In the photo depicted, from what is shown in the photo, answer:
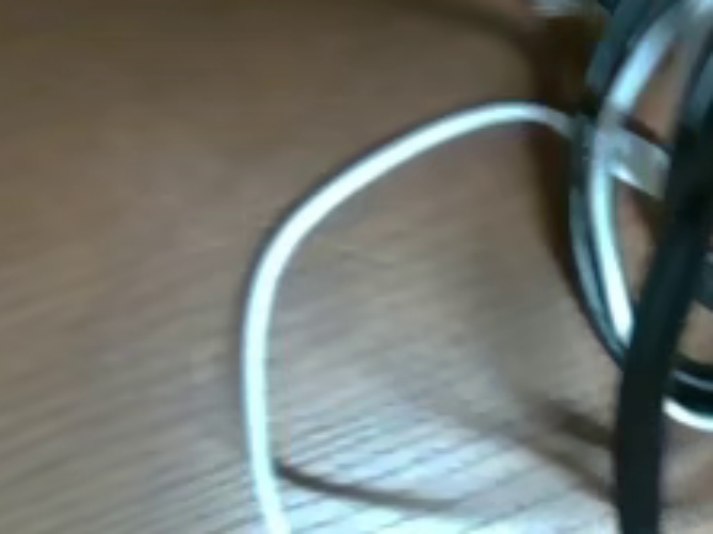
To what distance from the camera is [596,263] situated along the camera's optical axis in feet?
0.660

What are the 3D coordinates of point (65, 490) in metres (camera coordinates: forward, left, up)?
(0.203, 0.054, -0.043)

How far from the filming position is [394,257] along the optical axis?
20.7 centimetres

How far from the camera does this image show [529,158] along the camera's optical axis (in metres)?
0.208

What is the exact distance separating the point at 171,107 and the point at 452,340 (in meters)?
0.069

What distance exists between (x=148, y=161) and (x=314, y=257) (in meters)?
0.035

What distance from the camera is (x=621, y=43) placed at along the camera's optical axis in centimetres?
19.2

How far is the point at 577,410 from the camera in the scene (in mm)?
215

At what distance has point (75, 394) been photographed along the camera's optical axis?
0.202 metres

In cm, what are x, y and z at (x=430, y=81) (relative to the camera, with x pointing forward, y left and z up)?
(20.4, -1.5, 3.5)

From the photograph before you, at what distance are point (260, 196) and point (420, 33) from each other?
0.043 m

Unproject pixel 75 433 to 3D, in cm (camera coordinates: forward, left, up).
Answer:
(20.3, 5.2, -3.2)

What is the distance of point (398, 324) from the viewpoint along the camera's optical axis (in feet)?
0.683

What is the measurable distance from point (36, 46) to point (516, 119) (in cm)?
8.8

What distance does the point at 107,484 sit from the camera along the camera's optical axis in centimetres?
20.4

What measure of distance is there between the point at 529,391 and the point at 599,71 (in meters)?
0.066

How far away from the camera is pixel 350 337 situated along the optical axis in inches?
8.16
